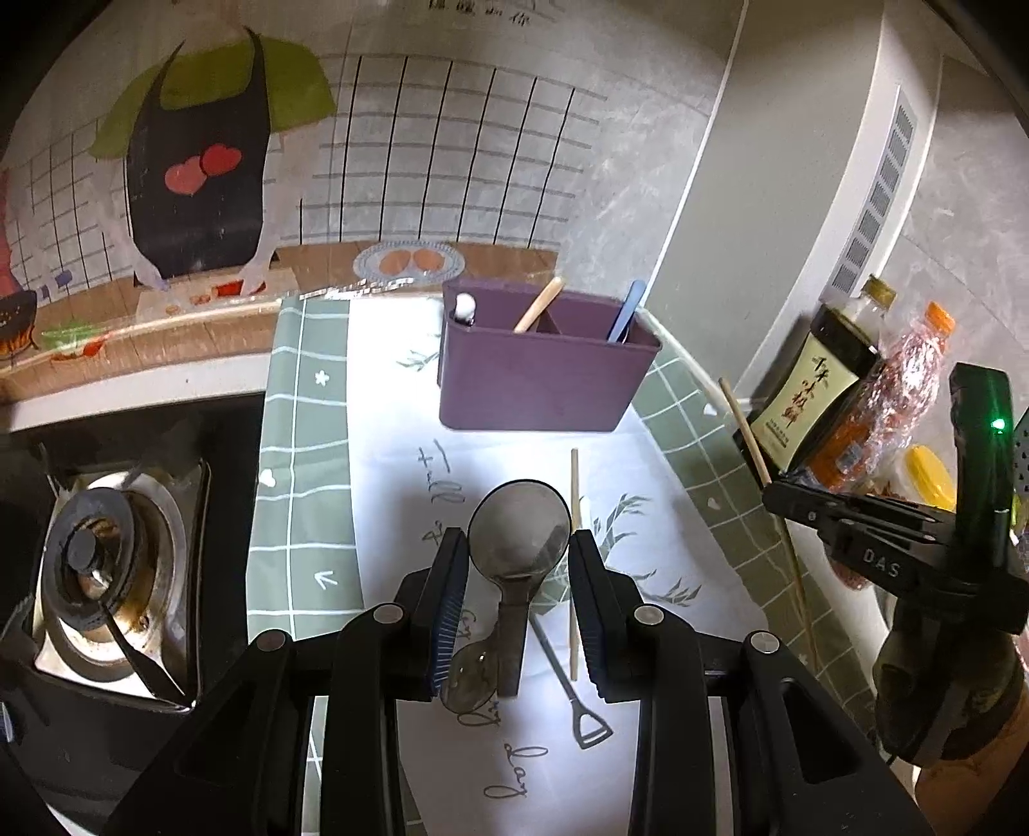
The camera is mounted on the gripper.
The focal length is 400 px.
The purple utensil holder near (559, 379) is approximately 0.121 m in width.
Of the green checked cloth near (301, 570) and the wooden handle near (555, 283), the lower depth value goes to the green checked cloth.
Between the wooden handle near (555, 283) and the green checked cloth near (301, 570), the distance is 0.309 m.
